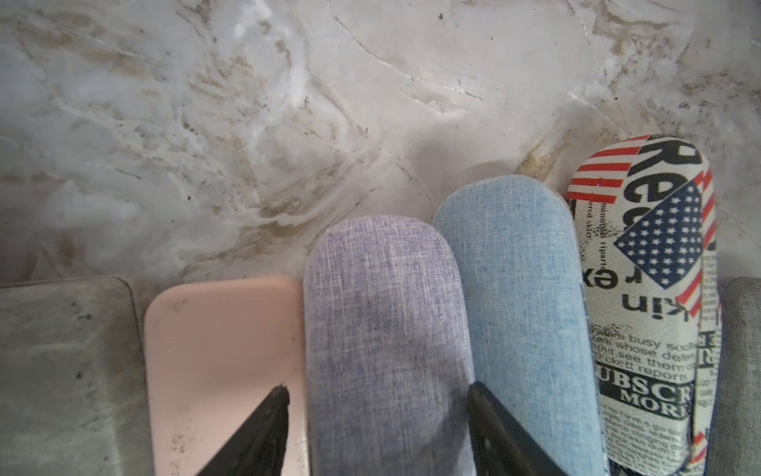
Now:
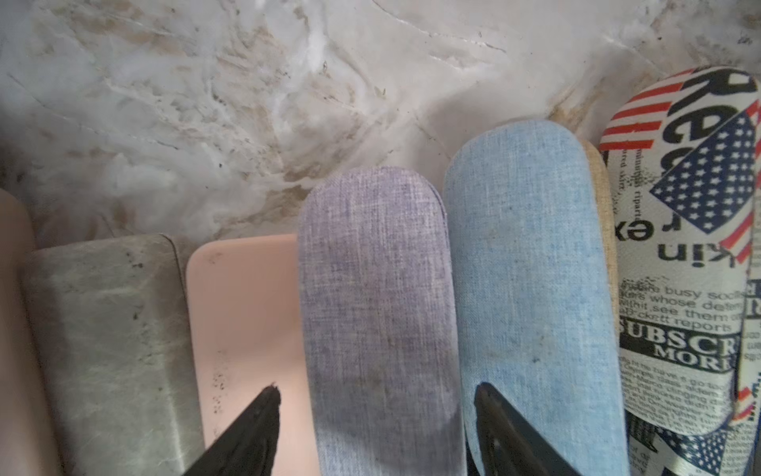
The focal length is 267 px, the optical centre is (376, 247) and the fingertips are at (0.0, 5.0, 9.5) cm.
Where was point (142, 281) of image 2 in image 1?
[89, 335]
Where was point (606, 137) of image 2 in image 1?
[573, 186]
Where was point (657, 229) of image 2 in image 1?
[621, 280]
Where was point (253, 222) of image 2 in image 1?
[223, 259]
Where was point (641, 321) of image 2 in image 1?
[608, 365]
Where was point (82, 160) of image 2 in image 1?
[22, 186]
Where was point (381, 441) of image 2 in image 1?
out of view
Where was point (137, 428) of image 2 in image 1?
out of view
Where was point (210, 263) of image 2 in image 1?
[174, 311]
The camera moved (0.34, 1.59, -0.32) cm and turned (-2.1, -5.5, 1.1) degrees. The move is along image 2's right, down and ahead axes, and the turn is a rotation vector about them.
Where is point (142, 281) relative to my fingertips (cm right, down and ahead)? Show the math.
In image 1: (89, 335)
Lens distortion: small, but non-square pixels can throw off triangulation
Depth by eye: about 12.3 cm
Right of the camera = (x - centre x) * depth / focal length = (142 - 376) * 12.3 / 267 = -10.8 cm
Down from the camera = (y - centre y) * depth / focal length = (281 - 247) * 12.3 / 267 = 1.6 cm
Offset = (right, down, depth) - fingertips = (-10.8, 1.6, 12.3) - (0.0, 5.0, 9.5) = (-10.8, -3.4, 2.8) cm
Is that point where the fingertips would close? no
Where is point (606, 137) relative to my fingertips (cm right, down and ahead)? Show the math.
In image 1: (573, 186)
Lens distortion: small, but non-square pixels can throw off triangulation
Depth by eye: about 14.7 cm
Right of the camera: about 12.7 cm
Down from the camera: about -5.7 cm
Offset = (right, down, depth) - fingertips = (12.7, -5.7, 14.7) - (0.0, 5.0, 9.5) = (12.7, -10.7, 5.2) cm
Is that point where the fingertips would close? no
